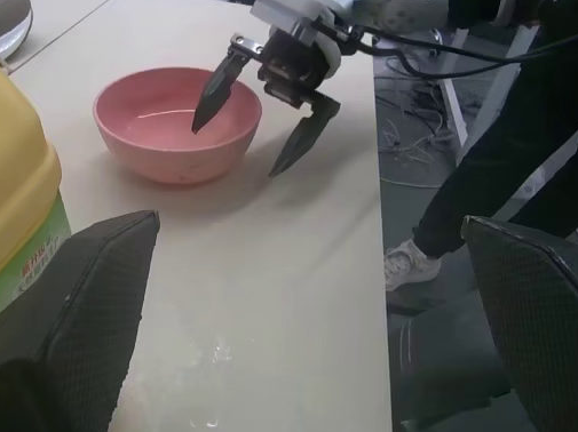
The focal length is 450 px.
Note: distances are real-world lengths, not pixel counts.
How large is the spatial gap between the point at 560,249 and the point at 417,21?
1.059 feet

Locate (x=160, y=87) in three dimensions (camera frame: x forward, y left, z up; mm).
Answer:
(396, 114, 115)

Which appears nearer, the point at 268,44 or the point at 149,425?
the point at 149,425

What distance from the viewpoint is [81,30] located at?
559mm

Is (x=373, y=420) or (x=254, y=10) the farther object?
(x=254, y=10)

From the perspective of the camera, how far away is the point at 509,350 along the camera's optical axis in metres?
0.08

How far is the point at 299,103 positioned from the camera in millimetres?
356

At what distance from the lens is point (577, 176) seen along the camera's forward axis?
93.8 centimetres

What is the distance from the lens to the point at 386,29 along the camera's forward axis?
35.7 centimetres

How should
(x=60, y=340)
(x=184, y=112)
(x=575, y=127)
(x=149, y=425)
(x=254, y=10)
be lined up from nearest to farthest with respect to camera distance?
(x=60, y=340), (x=149, y=425), (x=254, y=10), (x=184, y=112), (x=575, y=127)

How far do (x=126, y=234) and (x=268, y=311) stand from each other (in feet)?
0.67

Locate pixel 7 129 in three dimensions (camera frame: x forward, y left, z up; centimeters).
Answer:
(11.2, 7.1, 2.2)

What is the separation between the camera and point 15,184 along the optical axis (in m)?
0.11

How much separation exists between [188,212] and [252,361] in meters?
0.13

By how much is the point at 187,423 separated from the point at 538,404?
189 millimetres

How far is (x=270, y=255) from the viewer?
0.31 m

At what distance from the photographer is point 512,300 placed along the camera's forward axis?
0.08 meters

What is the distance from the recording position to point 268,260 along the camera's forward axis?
1.016ft

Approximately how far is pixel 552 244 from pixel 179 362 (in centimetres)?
21.3

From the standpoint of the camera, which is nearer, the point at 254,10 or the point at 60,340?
the point at 60,340

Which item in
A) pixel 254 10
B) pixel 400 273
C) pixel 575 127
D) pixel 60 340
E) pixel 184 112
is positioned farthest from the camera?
pixel 400 273

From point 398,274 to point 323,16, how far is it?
104.3 centimetres

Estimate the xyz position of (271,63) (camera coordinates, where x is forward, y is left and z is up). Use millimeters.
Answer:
(335, 13, 115)
